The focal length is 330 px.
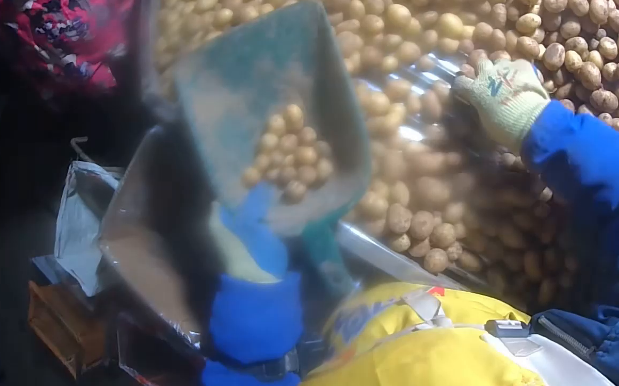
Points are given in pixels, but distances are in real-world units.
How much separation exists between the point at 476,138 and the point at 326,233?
24.7 centimetres

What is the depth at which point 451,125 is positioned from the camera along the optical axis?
414 millimetres

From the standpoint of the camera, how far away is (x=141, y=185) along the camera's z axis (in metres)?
0.51

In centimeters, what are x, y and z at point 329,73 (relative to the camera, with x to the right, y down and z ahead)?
(2.0, -13.2, 34.7)

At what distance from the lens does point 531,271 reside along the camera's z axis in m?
0.37

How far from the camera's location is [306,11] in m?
0.32

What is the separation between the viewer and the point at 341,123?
361mm

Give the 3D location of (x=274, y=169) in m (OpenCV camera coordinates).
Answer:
(-0.043, -0.028, 0.400)

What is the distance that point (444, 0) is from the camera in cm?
37.9

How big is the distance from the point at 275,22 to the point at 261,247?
243 mm

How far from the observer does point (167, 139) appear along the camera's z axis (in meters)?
0.49

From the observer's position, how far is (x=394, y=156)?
419 mm

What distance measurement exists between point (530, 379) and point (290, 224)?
295mm

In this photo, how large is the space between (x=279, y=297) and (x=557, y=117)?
0.34m

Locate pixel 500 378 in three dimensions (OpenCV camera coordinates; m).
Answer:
(0.098, 0.108, 0.138)

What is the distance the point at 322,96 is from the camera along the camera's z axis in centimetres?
36.5
